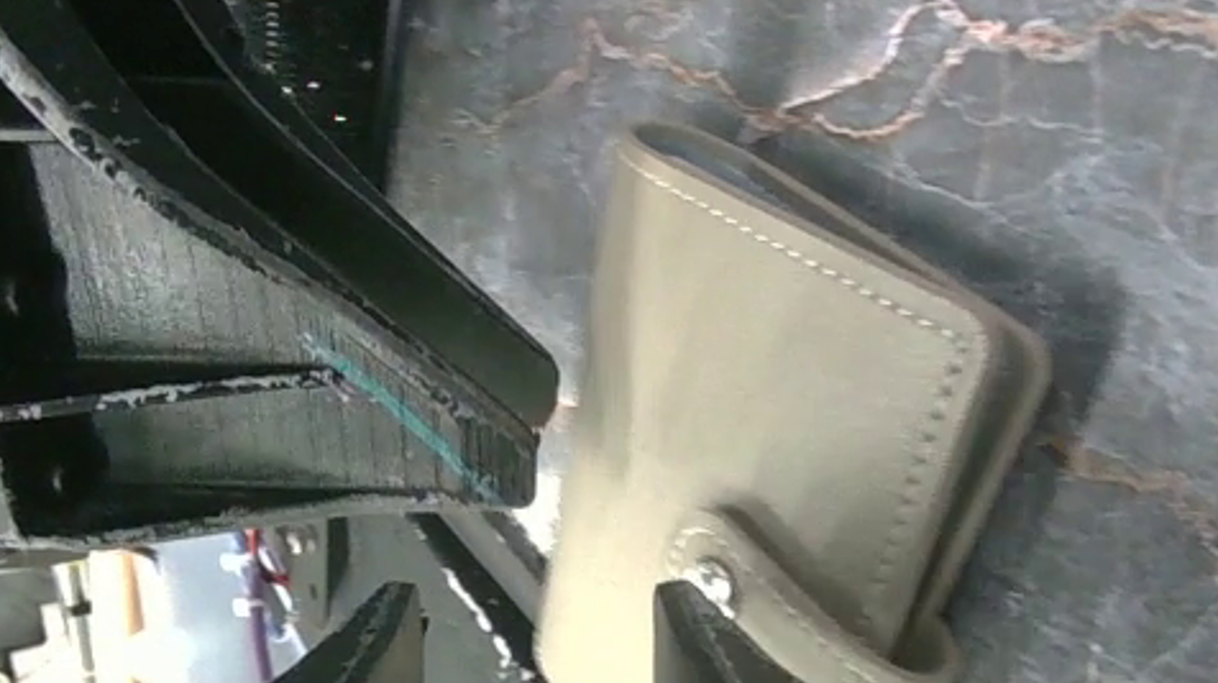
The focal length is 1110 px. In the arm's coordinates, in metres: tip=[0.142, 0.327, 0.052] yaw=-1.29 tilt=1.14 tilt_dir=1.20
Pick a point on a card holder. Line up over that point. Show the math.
Card holder: pixel (812, 384)
Going straight down, the gripper lands at: (697, 566)
Offset right in the image: about 0.015 m
Offset up in the image: about 0.029 m
Image right, in the arm's axes = (cos(yaw), sin(yaw)) = (cos(-1.29), sin(-1.29)) = (0.277, -0.961)
Image up, in the arm's axes = (-sin(yaw), cos(yaw)) = (0.961, 0.277)
Move = offset right * image right + offset up * image up = 0.015 * (0.277, -0.961) + 0.029 * (0.961, 0.277) = (0.032, -0.006) m
New position = tip + move = (0.142, 0.327) + (0.032, -0.006) = (0.174, 0.321) m
Distance to move = sqrt(0.032^2 + (-0.006)^2) = 0.033 m
Lined up before the move (within 0.02 m)? 0.033 >= 0.02, so no
